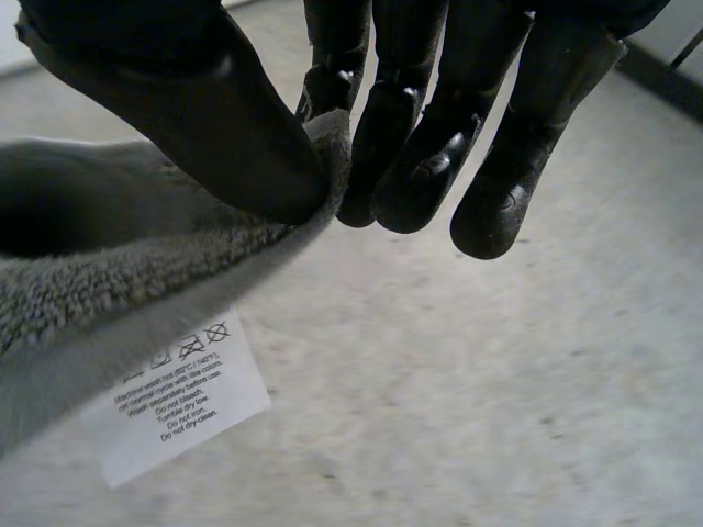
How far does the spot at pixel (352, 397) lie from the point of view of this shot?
57.9 centimetres.
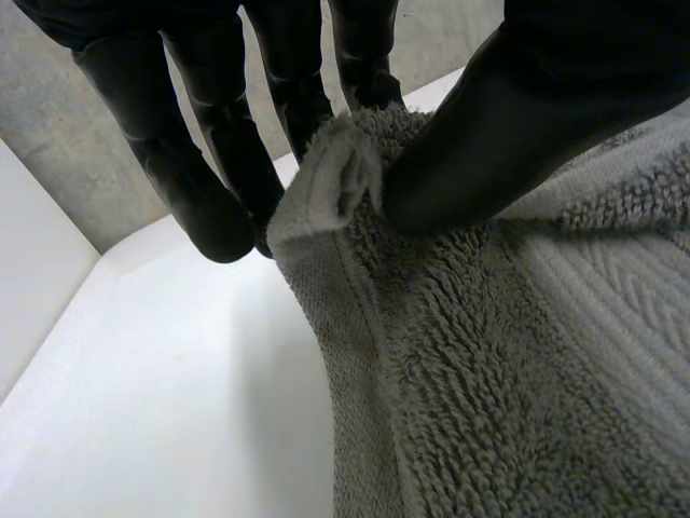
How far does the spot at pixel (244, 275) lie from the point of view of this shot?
31.2 centimetres.
